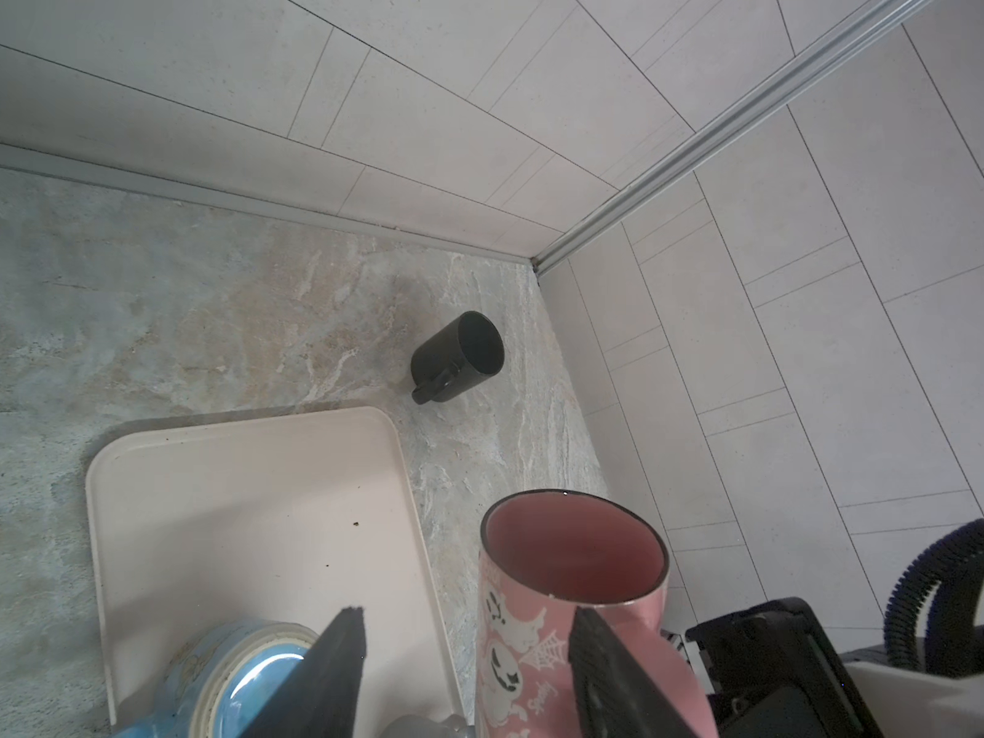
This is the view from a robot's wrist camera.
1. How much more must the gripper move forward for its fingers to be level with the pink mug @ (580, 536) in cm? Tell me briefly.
10.8 centimetres from the fingertips.
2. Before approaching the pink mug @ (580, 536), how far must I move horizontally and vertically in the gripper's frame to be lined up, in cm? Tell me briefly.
Shift 6.4 centimetres right and 8.0 centimetres down.
